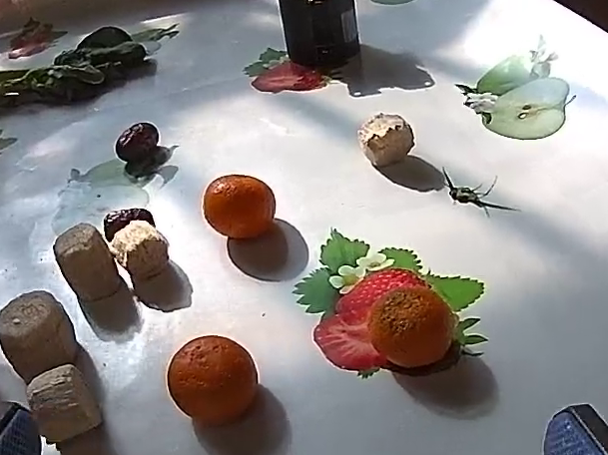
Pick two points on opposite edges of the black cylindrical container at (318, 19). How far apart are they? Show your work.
Physical size ~ 5.7 cm
Edge pixels: (279, 11), (354, 3)
Size in pixels = sqrt((354 - 279)**2 + (11 - 3)**2) = 75 px
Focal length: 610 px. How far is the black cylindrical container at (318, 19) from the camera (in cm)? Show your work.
Distance = focal length * physical size / size in pixels = 610 * 5.7 / 75 = 46.4 cm
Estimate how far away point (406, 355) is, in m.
0.215
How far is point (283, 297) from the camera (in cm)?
26.8
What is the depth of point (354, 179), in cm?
32.9
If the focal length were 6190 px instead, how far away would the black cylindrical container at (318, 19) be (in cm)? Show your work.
Distance = focal length * physical size / size in pixels = 6190 * 5.7 / 75 = 470.4 cm
